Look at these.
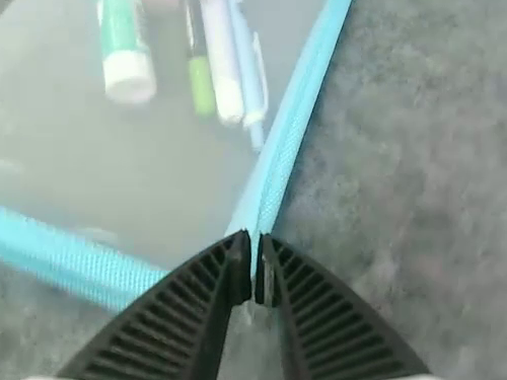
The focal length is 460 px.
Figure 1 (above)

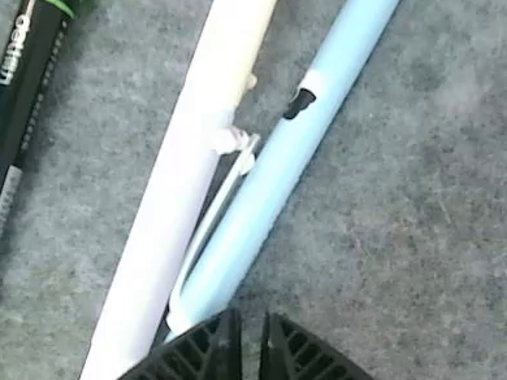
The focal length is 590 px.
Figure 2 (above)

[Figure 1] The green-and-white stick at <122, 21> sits 210 millimeters from the camera.
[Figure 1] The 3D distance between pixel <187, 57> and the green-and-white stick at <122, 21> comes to 35 millimeters.
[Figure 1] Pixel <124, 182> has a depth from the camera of 188 millimeters.
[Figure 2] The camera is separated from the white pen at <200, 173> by 122 millimeters.
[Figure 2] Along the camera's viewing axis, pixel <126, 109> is 138 millimeters out.
